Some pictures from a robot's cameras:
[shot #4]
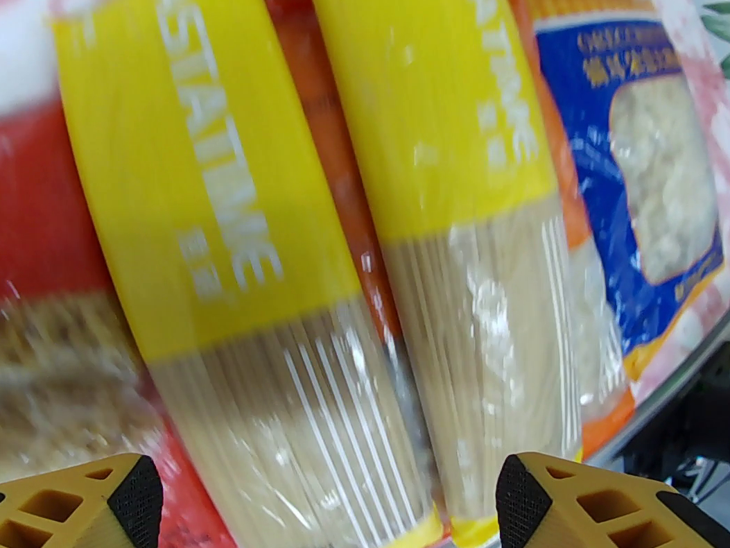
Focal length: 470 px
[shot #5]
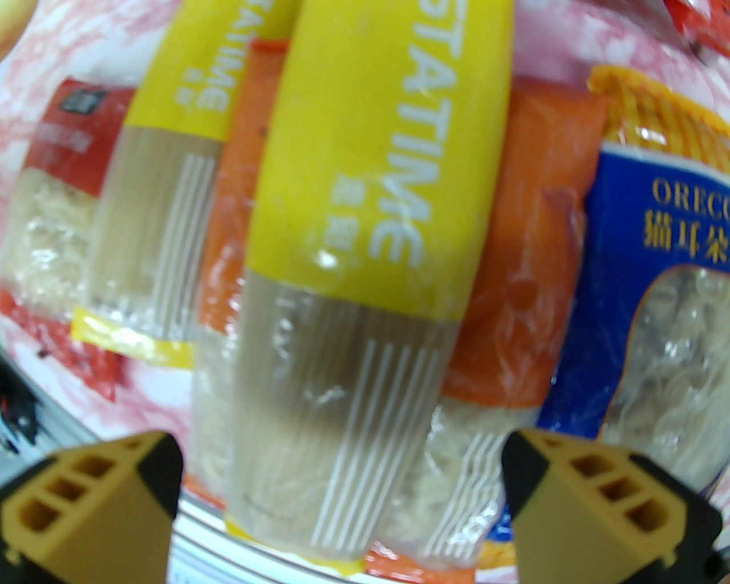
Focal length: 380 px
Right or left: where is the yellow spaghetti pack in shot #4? left
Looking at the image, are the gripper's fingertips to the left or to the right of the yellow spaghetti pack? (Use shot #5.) right
